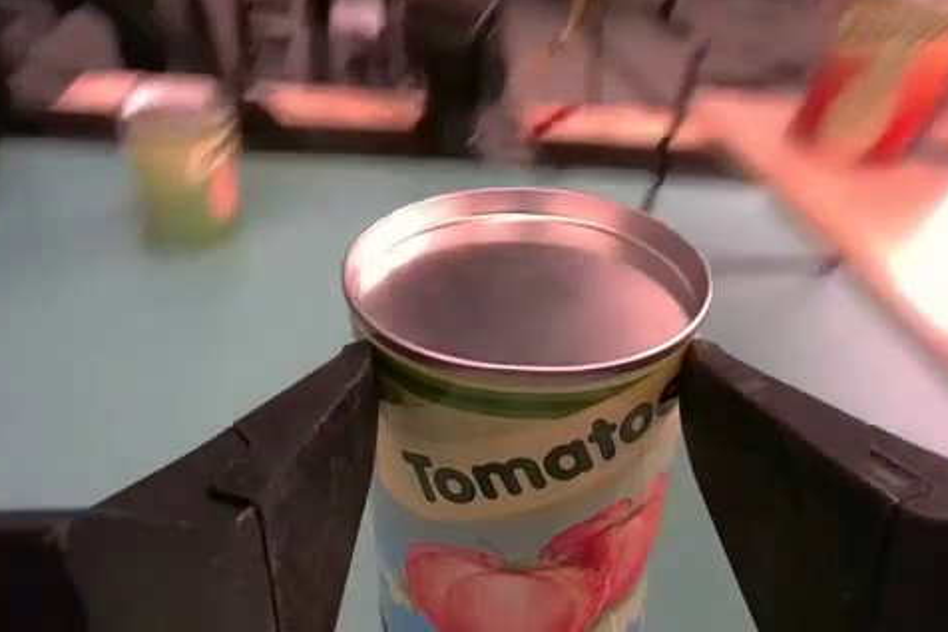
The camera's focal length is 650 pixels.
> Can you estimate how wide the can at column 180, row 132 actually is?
It's about 66 mm across.
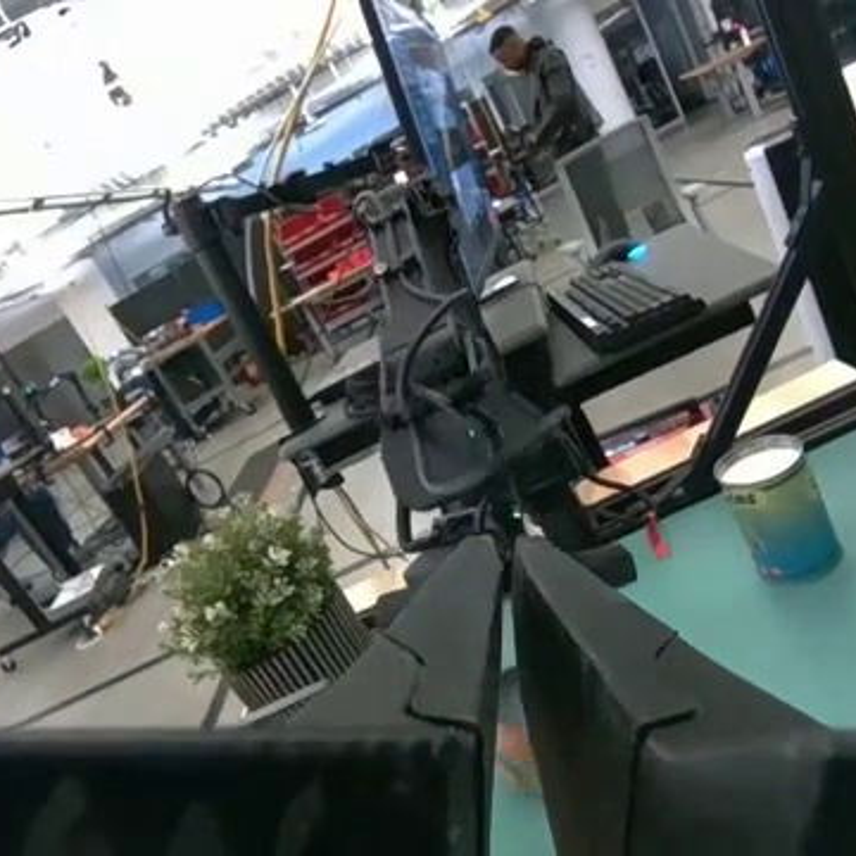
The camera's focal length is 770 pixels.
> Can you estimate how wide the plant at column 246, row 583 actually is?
It's about 150 mm across.
